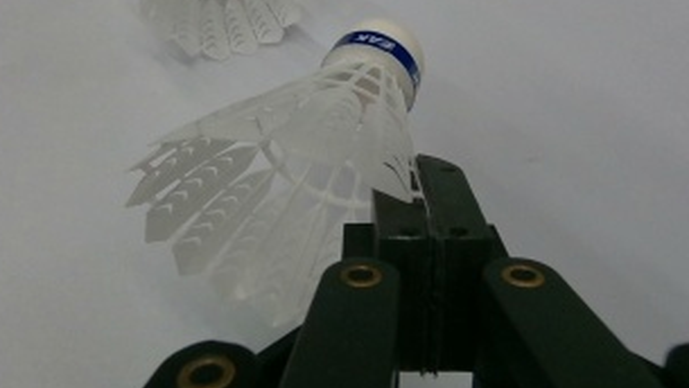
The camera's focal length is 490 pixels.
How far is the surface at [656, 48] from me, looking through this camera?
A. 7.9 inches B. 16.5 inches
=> A
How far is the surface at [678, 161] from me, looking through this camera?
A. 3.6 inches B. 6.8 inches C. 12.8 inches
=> B
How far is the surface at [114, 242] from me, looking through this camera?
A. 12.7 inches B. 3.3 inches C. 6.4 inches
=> C
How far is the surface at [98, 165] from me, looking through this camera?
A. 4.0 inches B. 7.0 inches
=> B
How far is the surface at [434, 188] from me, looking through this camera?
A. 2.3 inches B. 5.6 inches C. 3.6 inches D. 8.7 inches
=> C
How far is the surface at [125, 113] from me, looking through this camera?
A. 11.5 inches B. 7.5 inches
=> B
